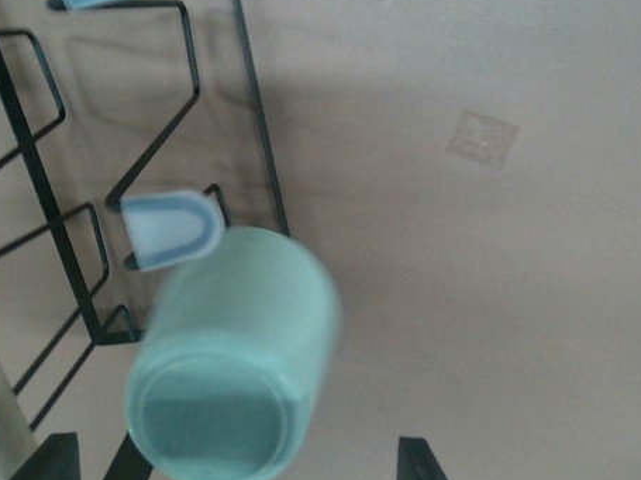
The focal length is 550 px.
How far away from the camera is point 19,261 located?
12.33 inches

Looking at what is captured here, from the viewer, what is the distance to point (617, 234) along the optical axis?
299mm

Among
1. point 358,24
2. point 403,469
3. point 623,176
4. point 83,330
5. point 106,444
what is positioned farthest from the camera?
point 106,444

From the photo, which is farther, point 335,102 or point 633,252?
point 633,252

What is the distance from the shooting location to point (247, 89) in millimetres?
274

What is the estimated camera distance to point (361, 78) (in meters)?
0.271

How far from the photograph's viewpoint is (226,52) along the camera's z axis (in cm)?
26.7

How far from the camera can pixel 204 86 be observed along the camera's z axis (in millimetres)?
273

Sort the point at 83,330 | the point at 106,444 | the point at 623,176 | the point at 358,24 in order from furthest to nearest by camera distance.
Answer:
the point at 106,444, the point at 83,330, the point at 623,176, the point at 358,24

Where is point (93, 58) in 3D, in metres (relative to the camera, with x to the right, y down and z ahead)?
(-0.115, -0.092, 0.268)

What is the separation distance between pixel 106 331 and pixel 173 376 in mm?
179

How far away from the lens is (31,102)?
0.276m

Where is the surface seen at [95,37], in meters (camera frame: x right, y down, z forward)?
(-0.112, -0.101, 0.265)

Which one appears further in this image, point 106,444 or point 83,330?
point 106,444

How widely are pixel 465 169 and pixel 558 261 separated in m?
0.075

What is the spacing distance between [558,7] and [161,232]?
0.709ft

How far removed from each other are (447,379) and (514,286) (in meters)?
0.071

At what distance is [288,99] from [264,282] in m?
0.109

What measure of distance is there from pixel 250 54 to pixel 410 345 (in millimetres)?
188

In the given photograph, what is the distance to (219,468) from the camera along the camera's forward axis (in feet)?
0.589

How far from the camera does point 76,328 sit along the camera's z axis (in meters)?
0.328

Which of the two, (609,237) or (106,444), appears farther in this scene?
(106,444)

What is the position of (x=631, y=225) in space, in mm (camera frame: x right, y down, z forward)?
(163, -7, 297)
